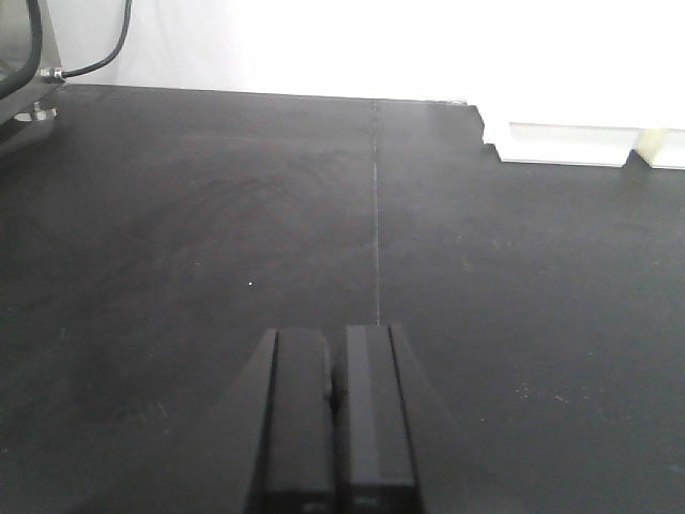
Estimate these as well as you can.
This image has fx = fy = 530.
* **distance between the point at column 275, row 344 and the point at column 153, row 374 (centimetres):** 23.3
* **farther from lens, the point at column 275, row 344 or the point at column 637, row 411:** point at column 637, row 411
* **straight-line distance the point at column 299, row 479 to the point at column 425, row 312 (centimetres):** 29.7
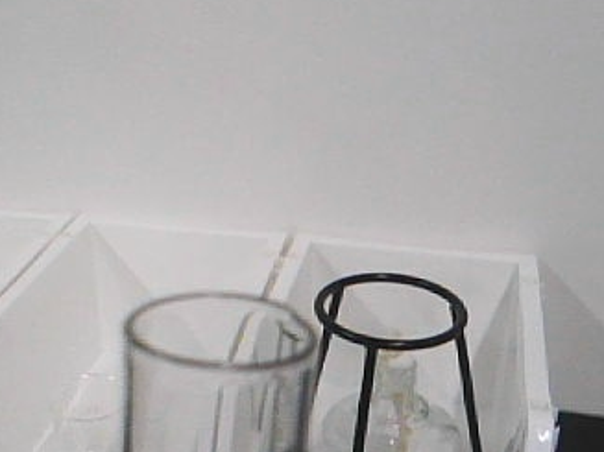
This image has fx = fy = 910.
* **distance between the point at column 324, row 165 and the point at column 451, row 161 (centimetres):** 8.0
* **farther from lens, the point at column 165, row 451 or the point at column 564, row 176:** point at column 564, row 176
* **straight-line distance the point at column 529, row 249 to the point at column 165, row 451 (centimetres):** 52.8
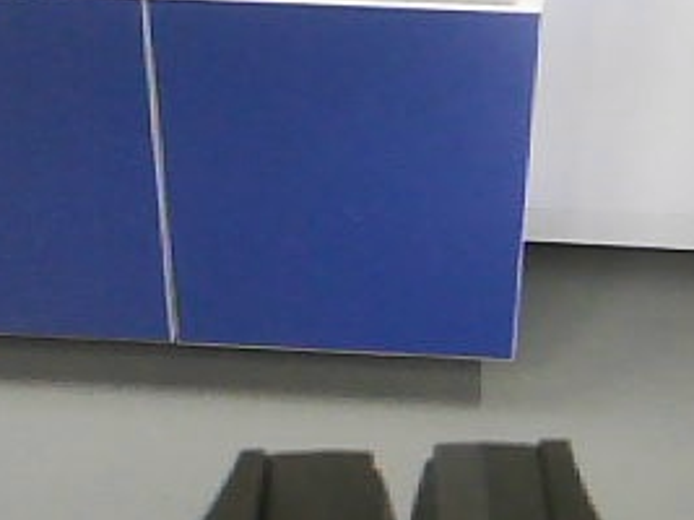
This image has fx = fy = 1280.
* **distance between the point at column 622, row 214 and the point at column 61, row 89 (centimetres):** 78.4
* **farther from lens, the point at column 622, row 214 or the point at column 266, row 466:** point at column 622, row 214
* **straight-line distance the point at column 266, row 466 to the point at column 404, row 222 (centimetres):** 124.5
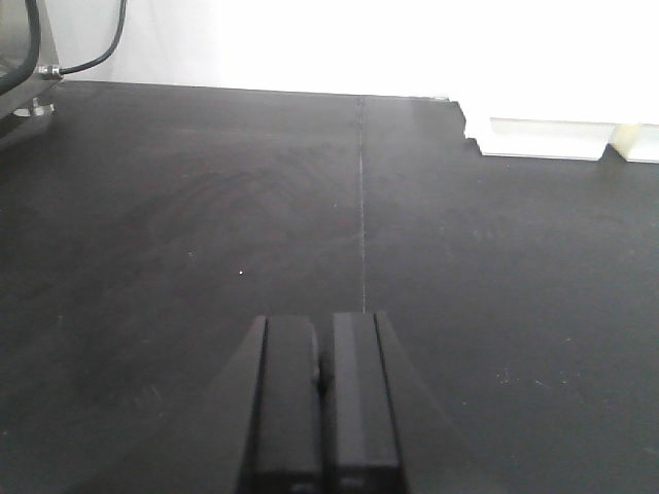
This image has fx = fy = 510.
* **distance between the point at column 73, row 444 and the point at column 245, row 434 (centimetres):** 23.5
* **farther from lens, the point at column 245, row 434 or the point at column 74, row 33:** point at column 74, row 33
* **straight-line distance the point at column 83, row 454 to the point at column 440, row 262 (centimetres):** 27.1
